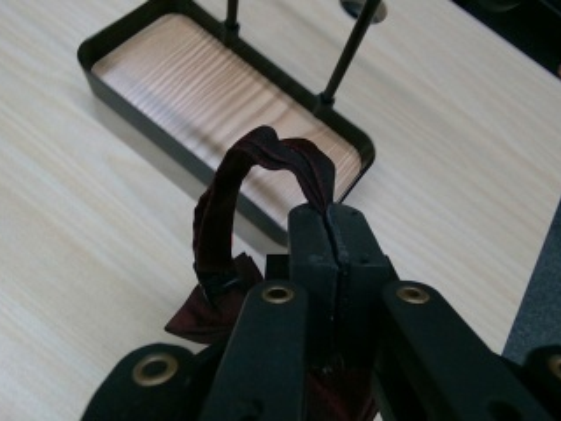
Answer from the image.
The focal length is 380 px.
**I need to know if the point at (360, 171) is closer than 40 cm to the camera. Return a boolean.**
True

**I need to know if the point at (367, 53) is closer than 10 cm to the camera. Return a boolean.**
False

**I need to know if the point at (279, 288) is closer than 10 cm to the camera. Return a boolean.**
True

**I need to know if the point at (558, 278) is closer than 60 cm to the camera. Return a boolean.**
False

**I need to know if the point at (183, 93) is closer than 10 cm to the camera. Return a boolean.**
False

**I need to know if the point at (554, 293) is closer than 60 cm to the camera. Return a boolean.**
False

